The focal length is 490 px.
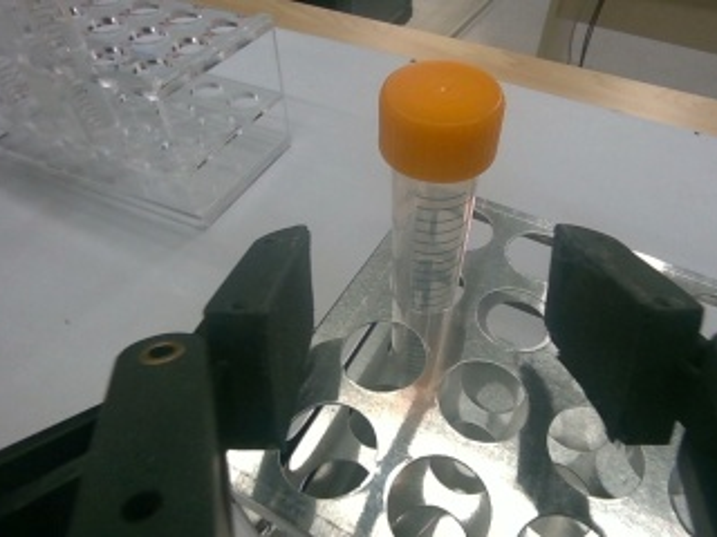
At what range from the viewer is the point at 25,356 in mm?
196

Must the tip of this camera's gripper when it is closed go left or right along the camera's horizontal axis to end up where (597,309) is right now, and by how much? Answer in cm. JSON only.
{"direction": "right", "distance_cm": 2.3}

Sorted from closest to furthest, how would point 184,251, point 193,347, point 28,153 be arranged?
point 193,347, point 184,251, point 28,153

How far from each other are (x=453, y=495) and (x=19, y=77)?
0.253 m

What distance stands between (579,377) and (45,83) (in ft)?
0.795

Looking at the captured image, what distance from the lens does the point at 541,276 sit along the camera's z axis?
0.722 feet

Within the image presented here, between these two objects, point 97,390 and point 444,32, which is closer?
point 97,390

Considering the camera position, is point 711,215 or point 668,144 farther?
point 668,144

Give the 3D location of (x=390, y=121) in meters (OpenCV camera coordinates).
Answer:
(0.005, -0.024, 0.079)

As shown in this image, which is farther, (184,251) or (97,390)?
(184,251)

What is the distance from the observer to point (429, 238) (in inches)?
3.78

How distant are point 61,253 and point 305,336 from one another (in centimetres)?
18.2

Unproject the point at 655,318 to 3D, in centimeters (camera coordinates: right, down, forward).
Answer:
(4.3, 0.7, 6.7)

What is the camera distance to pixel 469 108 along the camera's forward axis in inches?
2.96

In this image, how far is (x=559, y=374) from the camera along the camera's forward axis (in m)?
0.101

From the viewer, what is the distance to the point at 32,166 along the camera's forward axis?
27.8 centimetres

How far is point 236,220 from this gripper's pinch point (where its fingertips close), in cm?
16.0

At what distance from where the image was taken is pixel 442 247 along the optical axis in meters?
0.098

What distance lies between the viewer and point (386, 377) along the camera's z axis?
4.11 inches

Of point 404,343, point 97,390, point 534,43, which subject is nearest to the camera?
point 404,343

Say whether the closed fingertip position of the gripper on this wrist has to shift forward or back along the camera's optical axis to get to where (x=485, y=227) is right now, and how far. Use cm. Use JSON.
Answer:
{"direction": "forward", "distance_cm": 2.8}

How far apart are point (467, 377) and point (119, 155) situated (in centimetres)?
20.1

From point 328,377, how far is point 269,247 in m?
0.031

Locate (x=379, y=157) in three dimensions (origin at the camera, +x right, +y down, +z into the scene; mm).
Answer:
(13, -64, 282)

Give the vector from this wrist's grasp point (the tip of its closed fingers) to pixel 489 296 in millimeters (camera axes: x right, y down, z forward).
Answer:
(15, 0, 6)

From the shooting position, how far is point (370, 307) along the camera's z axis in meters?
0.117
